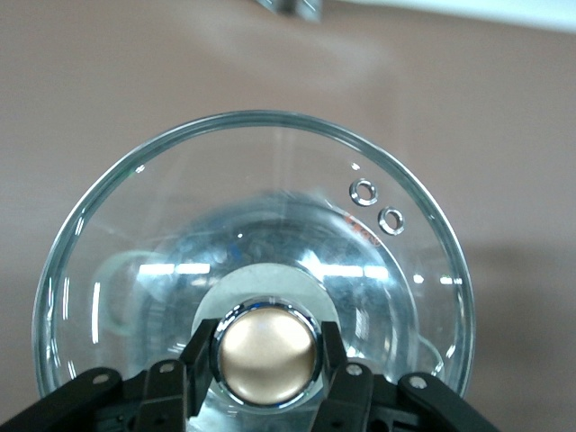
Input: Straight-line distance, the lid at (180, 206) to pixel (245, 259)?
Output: They're about 0.050 meters apart.
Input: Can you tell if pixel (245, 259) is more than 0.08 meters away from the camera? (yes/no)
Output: yes
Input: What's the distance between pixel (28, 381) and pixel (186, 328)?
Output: I'd say 0.315 meters.
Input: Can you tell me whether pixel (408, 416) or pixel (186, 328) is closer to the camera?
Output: It's pixel (408, 416).
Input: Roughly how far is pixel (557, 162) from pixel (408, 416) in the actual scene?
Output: About 0.533 meters.
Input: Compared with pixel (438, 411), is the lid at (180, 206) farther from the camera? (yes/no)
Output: yes
